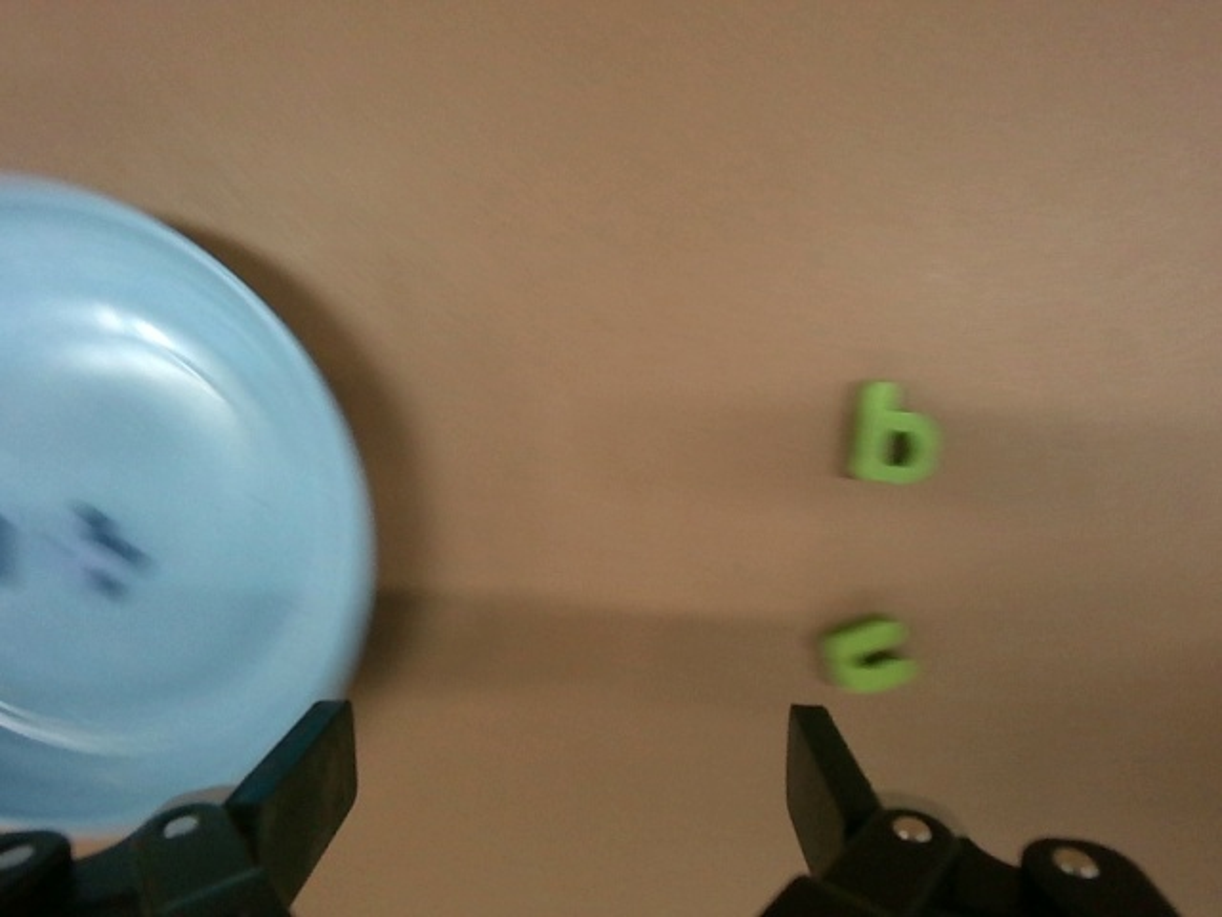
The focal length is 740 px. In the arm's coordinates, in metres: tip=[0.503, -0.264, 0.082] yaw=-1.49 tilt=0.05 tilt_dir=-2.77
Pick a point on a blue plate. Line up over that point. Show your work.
Blue plate: pixel (188, 530)
Spot straight below the gripper: (583, 615)
Error right in the image ≈ -0.128 m
Error up in the image ≈ 0.034 m
Image right, in the arm's axes = (cos(yaw), sin(yaw)) = (cos(-1.49), sin(-1.49)) = (0.081, -0.997)
Image up, in the arm's axes = (-sin(yaw), cos(yaw)) = (0.997, 0.081)
Move = error right × image right + error up × image up = -0.128 × (0.081, -0.997) + 0.034 × (0.997, 0.081) = (0.024, 0.130) m
Target = tip + move = (0.503, -0.264) + (0.024, 0.130) = (0.527, -0.134) m
Length of the move = √(0.024² + 0.130²) = 0.132 m
Lined up already (within 0.02 m)? 0.132 ≥ 0.02, so no
